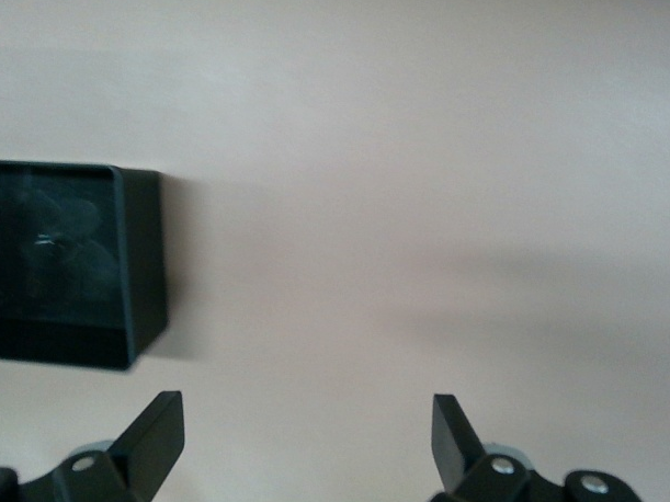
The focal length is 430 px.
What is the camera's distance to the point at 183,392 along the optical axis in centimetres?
60.9

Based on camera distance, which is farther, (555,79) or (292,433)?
(292,433)

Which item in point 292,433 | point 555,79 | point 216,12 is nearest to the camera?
point 555,79

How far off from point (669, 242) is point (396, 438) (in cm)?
41.9

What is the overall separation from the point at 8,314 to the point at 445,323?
24.33 inches

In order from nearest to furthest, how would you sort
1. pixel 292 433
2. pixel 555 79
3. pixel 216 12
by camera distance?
pixel 555 79 < pixel 216 12 < pixel 292 433

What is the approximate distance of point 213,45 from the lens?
1.643 ft

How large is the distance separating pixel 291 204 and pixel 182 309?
213mm

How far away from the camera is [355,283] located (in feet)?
1.780

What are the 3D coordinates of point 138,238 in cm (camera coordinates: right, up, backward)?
(-22.4, 1.4, -48.6)

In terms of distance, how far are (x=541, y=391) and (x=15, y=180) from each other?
2.448ft

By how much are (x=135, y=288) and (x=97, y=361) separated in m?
0.112

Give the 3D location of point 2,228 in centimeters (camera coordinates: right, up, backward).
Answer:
(-45.7, 3.1, -58.4)

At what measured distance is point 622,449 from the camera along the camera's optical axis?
54.6 cm

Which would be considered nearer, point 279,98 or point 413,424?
point 279,98

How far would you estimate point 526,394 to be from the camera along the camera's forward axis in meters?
0.546

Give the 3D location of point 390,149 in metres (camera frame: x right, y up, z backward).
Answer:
(0.066, 0.120, -0.501)

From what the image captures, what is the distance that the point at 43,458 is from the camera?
2.194 feet

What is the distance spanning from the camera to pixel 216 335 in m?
0.583

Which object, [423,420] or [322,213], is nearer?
[322,213]

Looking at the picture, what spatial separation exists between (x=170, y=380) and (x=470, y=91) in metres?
0.551

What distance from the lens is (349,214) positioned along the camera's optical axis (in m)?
0.524

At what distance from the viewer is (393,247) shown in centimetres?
52.6
